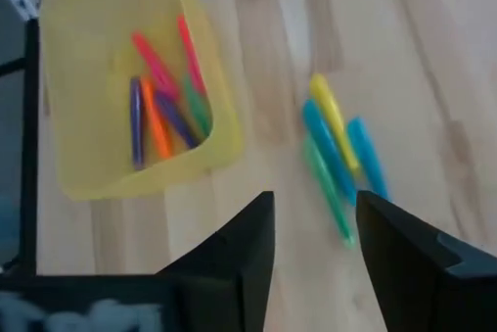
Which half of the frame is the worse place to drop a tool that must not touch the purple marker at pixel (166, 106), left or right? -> Left
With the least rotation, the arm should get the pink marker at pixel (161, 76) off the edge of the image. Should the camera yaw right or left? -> Right
